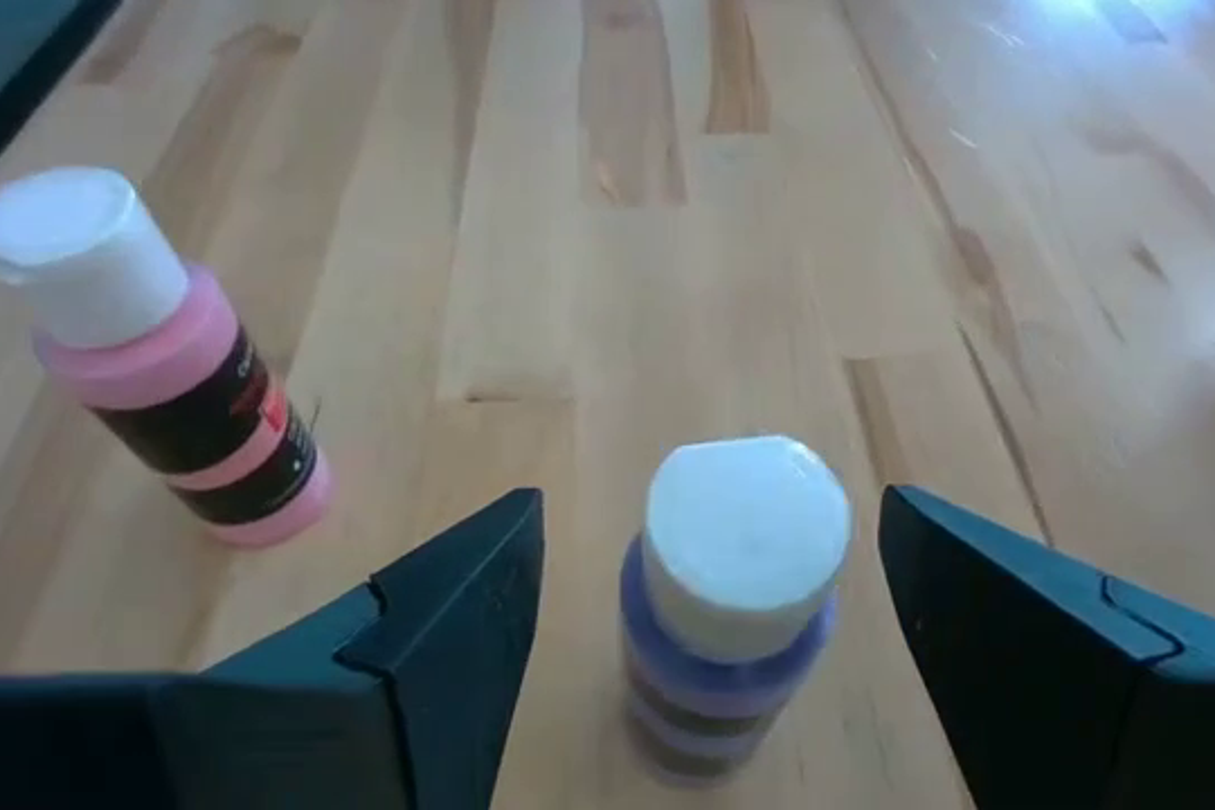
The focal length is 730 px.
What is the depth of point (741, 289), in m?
0.262
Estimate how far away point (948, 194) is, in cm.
29.7
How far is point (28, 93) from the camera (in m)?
0.319
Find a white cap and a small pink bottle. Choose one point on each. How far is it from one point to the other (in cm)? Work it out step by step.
White cap: pixel (61, 235), depth ≈ 12.4 cm
Small pink bottle: pixel (140, 338), depth ≈ 13.9 cm
Offset across the image ≈ 1.7 cm
Depth offset = 13.9 - 12.4 = 1.5 cm
Distance = √(offset across the image² + depth offset²) = √(1.7² + 1.5²) = 2.3 cm
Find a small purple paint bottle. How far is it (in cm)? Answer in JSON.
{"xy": [741, 547], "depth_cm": 9.3}
